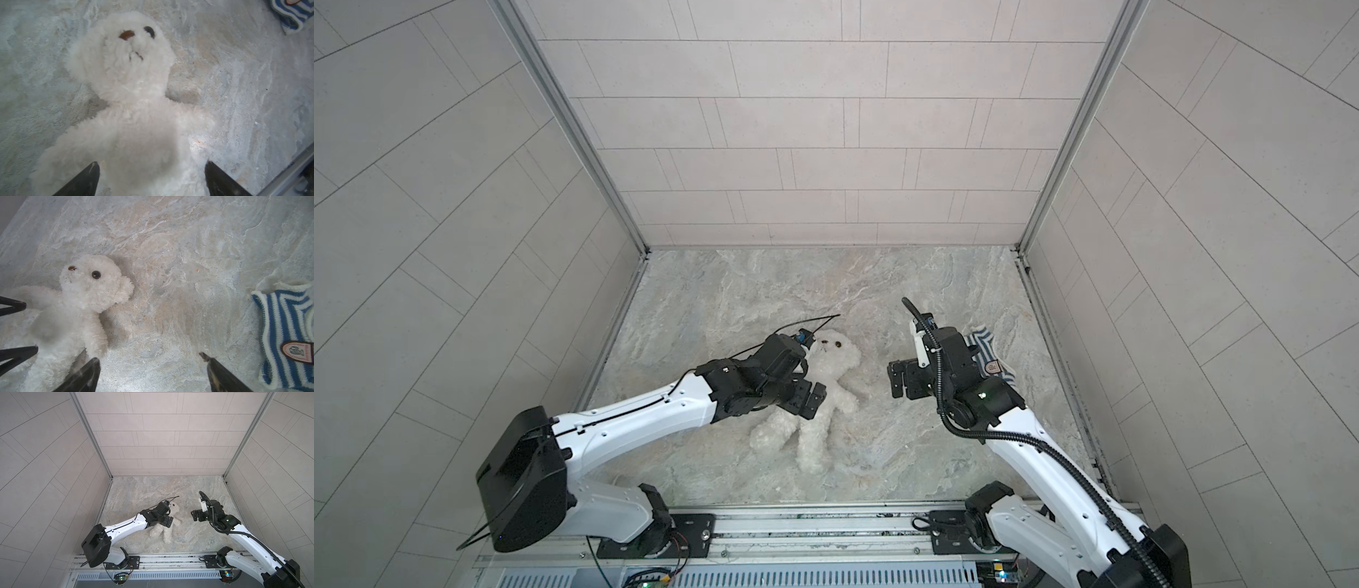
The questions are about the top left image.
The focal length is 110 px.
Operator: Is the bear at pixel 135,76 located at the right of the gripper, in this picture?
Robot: No
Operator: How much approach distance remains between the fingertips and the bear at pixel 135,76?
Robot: 5 centimeters
